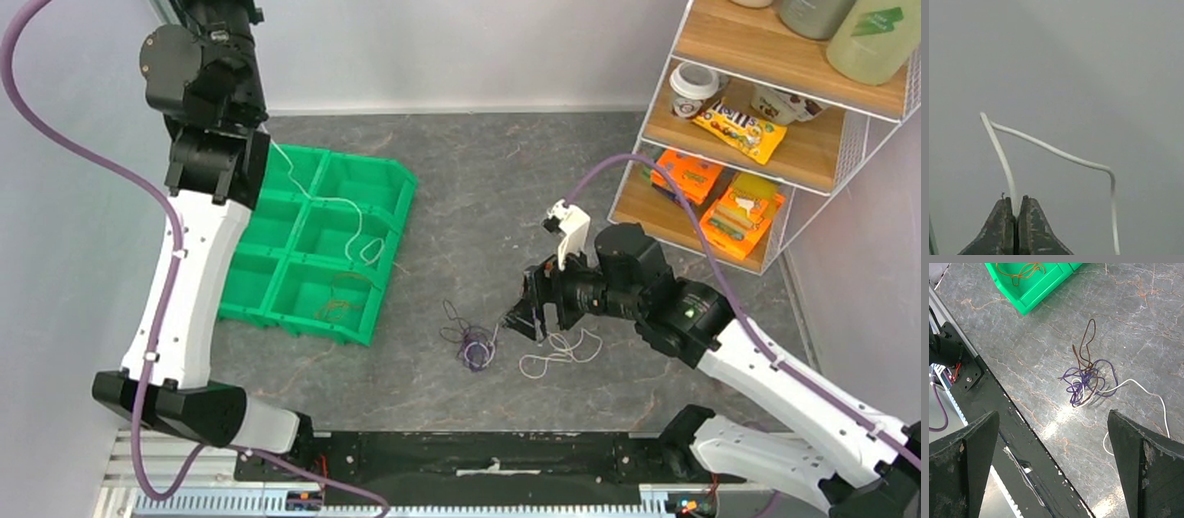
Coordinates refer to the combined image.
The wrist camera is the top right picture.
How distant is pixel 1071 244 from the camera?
0.585m

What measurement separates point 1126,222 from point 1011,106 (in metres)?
0.198

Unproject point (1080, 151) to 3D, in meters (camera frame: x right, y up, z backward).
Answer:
(0.027, -0.028, -0.532)

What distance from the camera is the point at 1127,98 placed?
1.636 feet

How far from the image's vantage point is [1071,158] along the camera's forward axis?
52.2 centimetres

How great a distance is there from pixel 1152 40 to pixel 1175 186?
16.7 cm

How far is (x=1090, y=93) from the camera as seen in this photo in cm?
50.6

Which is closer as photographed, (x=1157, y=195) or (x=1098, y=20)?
(x=1098, y=20)

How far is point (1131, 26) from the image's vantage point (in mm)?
471

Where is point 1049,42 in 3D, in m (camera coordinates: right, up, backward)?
(-0.008, 0.091, -0.496)

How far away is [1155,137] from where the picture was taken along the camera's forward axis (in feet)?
1.663

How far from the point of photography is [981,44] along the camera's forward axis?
515 mm

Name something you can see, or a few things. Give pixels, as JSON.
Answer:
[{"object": "white cable", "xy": [1054, 150]}]

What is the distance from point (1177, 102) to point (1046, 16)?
16.5cm

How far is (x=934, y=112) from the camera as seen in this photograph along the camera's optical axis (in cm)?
56.2

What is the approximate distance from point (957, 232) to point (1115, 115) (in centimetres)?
28.4

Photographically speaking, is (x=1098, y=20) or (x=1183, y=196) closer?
(x=1098, y=20)
